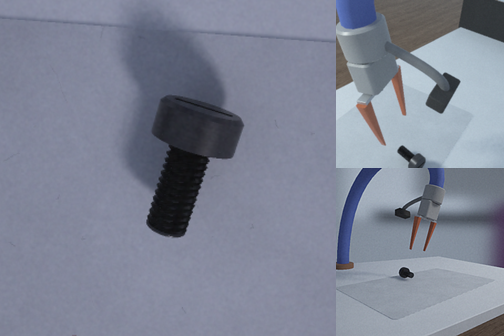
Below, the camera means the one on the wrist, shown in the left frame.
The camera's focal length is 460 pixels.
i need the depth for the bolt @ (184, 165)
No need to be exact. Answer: Depth: 20 cm.
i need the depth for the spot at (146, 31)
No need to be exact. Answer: Depth: 21 cm.
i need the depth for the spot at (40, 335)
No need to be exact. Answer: Depth: 26 cm.
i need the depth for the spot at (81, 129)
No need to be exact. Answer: Depth: 23 cm.
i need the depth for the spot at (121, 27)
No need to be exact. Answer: Depth: 22 cm.
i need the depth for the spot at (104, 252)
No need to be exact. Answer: Depth: 24 cm.
